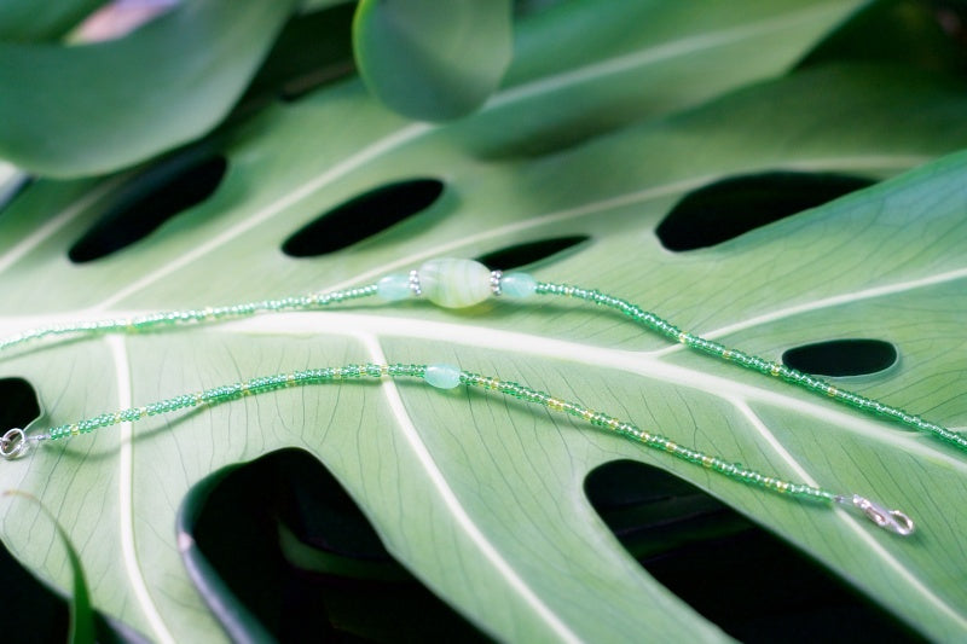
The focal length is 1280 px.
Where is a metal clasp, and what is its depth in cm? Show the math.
Pixel: (881, 515)
Edges: (837, 497), (913, 531)
Span in pixels = √((913 - 837)² + (531 - 497)²) = 83 px
Real span ≈ 1.4 cm
Distance from the camera = focal length · real span / span in pixels = 1280 · 1.4 / 83 = 21.6 cm
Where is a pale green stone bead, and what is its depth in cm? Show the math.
Pixel: (455, 282)
Edges: (420, 279), (490, 285)
Span in pixels = √((490 - 420)² + (285 - 279)²) = 70 px
Real span ≈ 1.3 cm
Distance from the camera = focal length · real span / span in pixels = 1280 · 1.3 / 70 = 23.8 cm
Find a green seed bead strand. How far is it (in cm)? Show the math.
Pixel: (457, 377)
Edges: (7, 435), (907, 522)
Span in pixels = √((907 - 7)² + (522 - 435)²) = 904 px
Real span ≈ 16.2 cm
Distance from the camera = focal length · real span / span in pixels = 1280 · 16.2 / 904 = 22.9 cm
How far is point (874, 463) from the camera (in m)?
0.22
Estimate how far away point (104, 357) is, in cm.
24.8
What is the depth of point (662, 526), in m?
0.25
